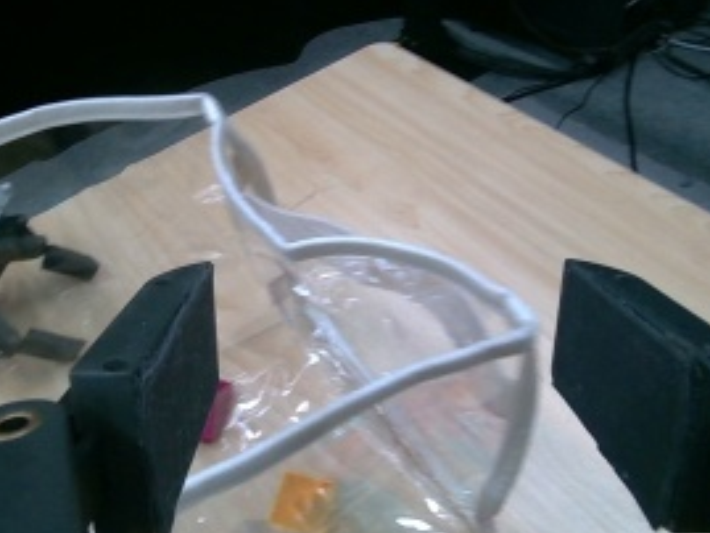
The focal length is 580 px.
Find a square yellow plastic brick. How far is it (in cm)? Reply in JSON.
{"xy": [304, 500], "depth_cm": 32.2}
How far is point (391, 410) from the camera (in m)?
0.374
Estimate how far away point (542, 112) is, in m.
1.573
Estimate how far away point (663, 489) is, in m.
0.073
